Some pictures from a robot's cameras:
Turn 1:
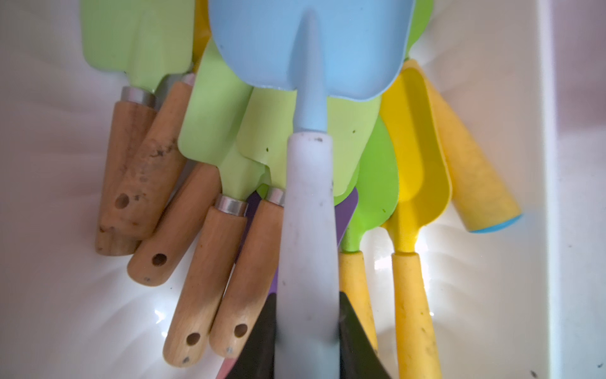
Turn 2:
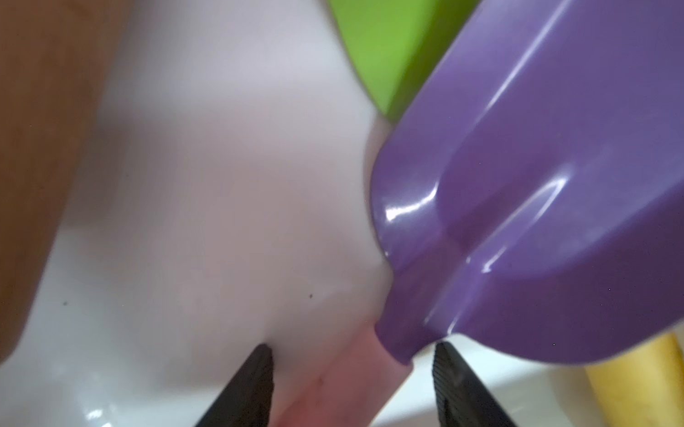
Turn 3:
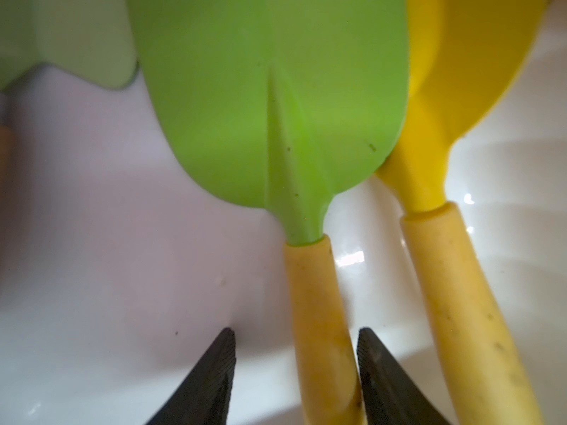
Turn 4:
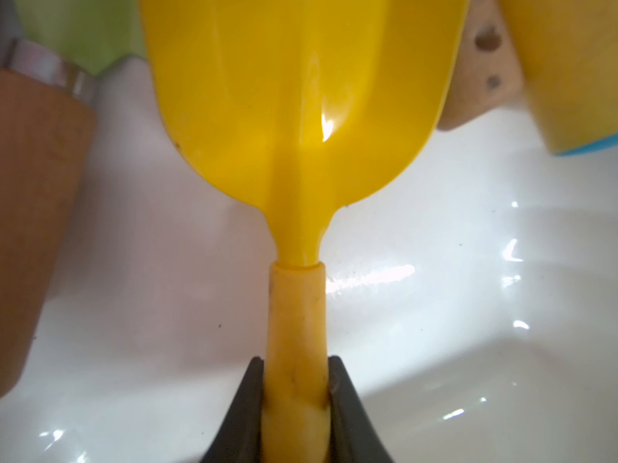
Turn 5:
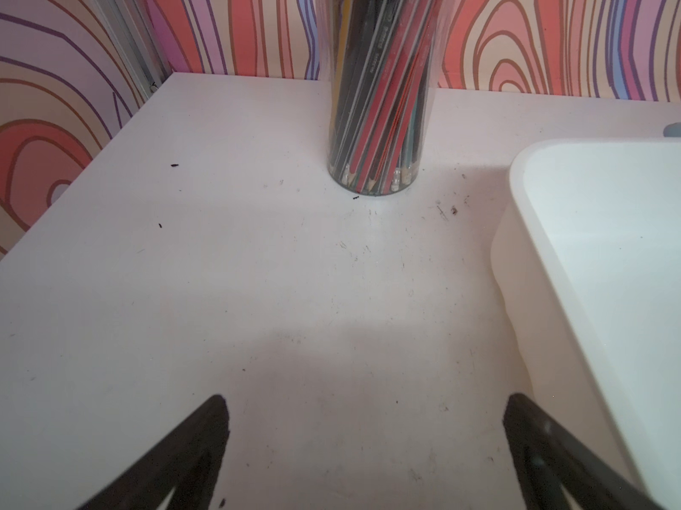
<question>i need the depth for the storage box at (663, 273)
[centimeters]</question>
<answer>17.7cm.</answer>
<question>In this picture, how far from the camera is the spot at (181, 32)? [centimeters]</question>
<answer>35.7cm.</answer>
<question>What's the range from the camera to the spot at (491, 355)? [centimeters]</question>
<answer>15.6cm.</answer>
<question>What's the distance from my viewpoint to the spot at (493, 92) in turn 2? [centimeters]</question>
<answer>6.7cm.</answer>
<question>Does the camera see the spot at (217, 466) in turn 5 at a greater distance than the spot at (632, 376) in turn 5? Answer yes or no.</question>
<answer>No.</answer>
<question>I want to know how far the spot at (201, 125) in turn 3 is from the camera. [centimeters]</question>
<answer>7.1cm.</answer>
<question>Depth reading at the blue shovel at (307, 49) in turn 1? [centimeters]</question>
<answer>8.7cm.</answer>
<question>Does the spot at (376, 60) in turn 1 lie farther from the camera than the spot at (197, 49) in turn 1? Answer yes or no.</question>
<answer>No.</answer>
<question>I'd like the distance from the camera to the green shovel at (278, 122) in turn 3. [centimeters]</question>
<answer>6.7cm.</answer>
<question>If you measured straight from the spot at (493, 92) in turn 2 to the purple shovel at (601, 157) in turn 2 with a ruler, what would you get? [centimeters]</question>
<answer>2.6cm.</answer>
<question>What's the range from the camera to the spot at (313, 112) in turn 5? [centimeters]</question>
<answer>31.3cm.</answer>
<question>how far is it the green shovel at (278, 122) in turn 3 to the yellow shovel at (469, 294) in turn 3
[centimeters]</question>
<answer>7.0cm.</answer>
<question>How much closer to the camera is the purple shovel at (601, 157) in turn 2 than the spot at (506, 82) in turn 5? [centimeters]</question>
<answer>29.3cm.</answer>
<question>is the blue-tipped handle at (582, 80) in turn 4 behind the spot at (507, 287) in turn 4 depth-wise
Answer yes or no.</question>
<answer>No.</answer>
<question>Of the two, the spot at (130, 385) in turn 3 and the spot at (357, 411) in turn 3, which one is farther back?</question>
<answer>The spot at (130, 385) in turn 3.</answer>
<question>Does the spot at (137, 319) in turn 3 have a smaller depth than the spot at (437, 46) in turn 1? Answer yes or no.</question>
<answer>Yes.</answer>
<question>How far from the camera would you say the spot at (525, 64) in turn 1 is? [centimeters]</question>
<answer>9.7cm.</answer>
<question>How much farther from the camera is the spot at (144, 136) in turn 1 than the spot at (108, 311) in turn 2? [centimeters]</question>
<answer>2.6cm.</answer>
